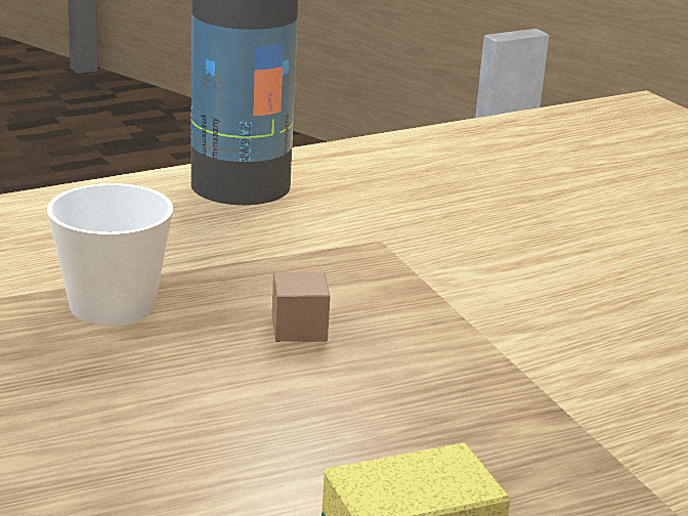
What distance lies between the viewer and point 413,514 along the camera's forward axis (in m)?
0.71

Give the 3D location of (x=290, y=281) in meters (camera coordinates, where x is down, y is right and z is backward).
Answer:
(0.016, -0.038, -0.941)

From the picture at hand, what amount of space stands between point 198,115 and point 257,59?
7.7cm

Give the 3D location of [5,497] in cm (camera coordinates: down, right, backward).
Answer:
(13.5, -19.1, -76.0)

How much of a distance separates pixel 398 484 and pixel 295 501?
7.2 cm

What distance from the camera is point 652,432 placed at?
859 mm

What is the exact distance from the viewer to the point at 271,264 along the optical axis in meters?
1.04

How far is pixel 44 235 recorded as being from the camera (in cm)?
107.1

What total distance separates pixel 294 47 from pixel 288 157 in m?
0.10

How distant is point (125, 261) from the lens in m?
0.92

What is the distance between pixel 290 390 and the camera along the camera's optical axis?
2.885 ft

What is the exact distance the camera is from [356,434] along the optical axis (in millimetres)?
837

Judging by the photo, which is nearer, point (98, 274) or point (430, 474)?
point (430, 474)

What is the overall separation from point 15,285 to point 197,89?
0.24 metres

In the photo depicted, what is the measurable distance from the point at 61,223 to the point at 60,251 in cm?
2.5

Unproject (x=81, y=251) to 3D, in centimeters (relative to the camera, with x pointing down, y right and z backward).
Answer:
(-0.5, -17.8, -91.0)

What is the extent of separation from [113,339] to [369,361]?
0.18 metres

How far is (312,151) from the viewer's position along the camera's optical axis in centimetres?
127.0

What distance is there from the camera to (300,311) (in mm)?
927
